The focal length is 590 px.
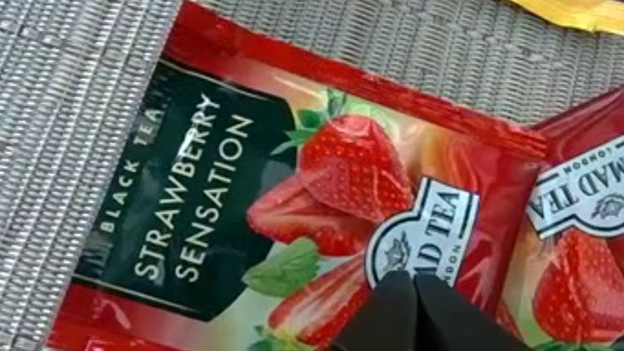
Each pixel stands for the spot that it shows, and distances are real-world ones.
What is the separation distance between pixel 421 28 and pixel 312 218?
0.148 feet

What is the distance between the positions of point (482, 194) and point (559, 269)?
0.068ft

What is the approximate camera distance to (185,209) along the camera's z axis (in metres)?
0.108

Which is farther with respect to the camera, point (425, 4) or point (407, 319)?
point (425, 4)

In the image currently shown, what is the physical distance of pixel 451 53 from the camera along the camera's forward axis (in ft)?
0.392

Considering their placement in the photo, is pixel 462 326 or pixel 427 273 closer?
pixel 462 326

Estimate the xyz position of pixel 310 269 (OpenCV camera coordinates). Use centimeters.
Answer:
(0.0, 1.7, 10.8)

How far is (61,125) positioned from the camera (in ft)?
0.361

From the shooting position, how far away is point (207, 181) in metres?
0.110

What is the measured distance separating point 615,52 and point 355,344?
0.091m

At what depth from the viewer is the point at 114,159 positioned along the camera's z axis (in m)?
0.110

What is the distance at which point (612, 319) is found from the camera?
0.355ft

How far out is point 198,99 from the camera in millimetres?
113

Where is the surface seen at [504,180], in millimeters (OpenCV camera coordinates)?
(38, 1, 114)

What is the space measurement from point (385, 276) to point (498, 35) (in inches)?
2.26

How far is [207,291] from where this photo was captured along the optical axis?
0.106 m

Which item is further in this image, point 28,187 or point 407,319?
point 28,187
